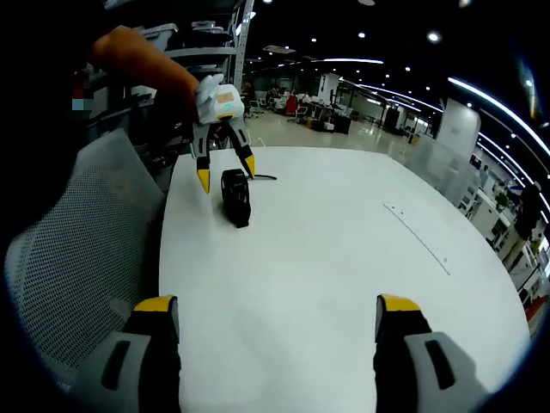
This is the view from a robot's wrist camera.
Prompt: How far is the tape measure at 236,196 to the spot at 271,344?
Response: 24.2 cm

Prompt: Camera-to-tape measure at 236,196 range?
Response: 31.6 cm

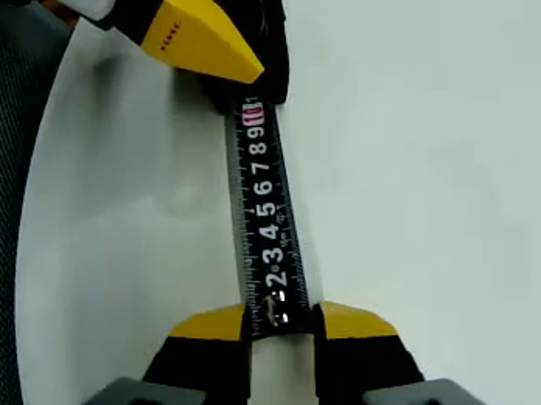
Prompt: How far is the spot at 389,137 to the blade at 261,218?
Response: 8.1 cm

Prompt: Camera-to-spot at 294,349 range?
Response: 12.8 cm

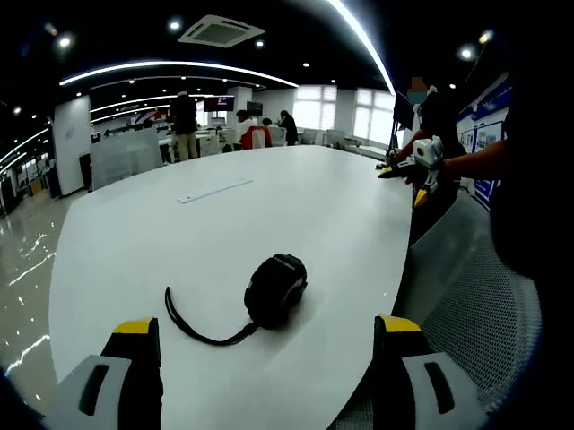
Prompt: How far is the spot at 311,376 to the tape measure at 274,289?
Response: 12.0 cm

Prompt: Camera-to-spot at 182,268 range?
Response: 30.9 cm

